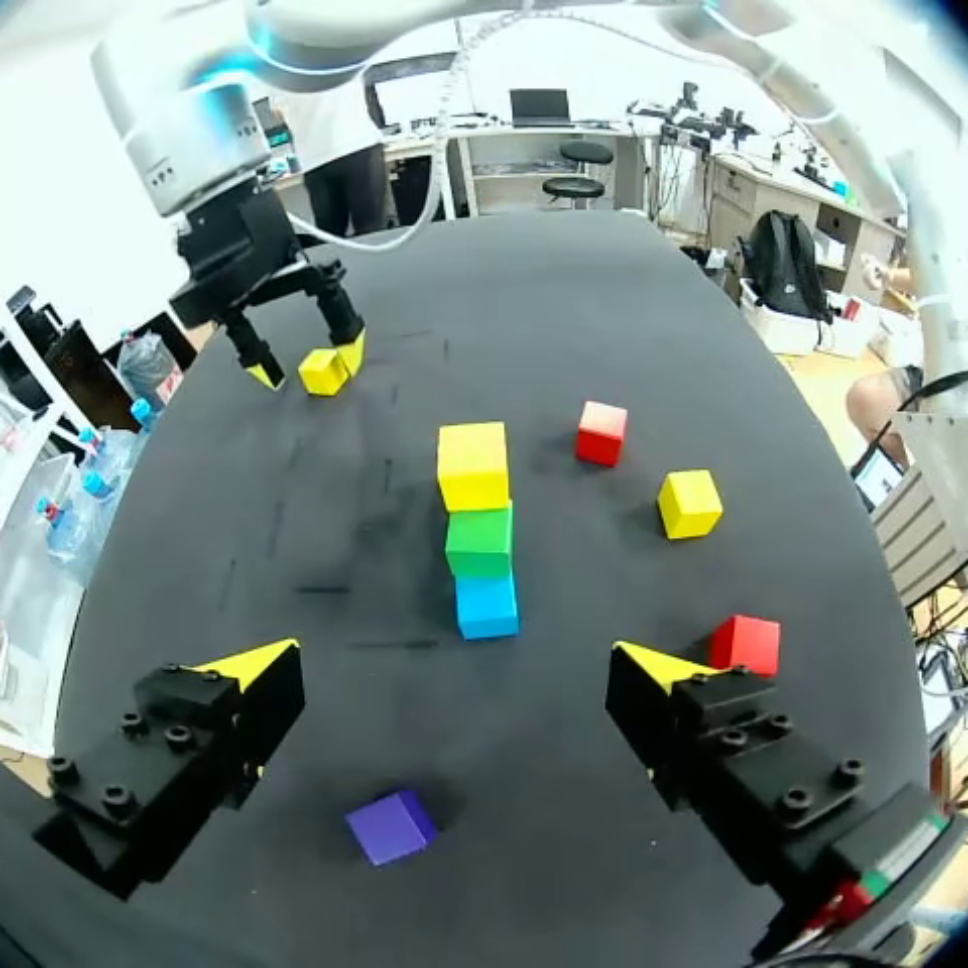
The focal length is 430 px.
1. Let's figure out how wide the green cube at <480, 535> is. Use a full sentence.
The true width of the green cube at <480, 535> is 3.0 centimeters.
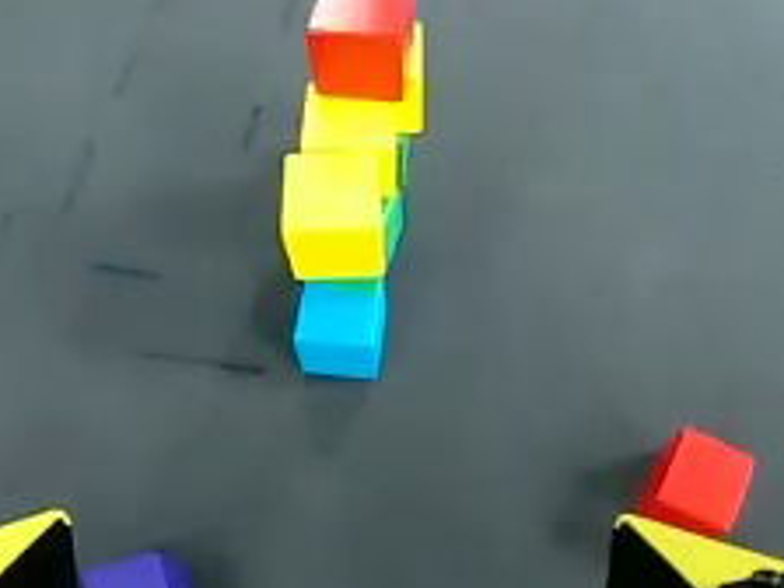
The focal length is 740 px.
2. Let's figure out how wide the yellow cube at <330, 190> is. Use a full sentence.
The true width of the yellow cube at <330, 190> is 3.1 centimeters.
